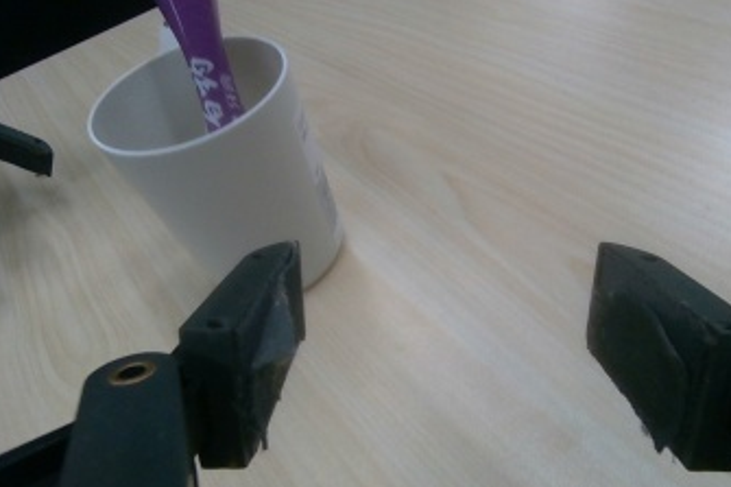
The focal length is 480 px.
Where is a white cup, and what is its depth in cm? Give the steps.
Position in the image: (232, 182)
Opposite edges: (149, 201), (313, 141)
Size in pixels = √((313 − 149)² + (201 − 141)²) = 175 px
True size ≈ 6.5 cm
Distance = focal length × true size ÷ size in pixels = 480 × 6.5 ÷ 175 = 17.8 cm
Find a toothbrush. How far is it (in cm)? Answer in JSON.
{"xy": [193, 5], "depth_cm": 16.3}
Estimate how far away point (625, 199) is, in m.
0.233
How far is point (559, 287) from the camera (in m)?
0.208
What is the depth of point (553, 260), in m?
0.217
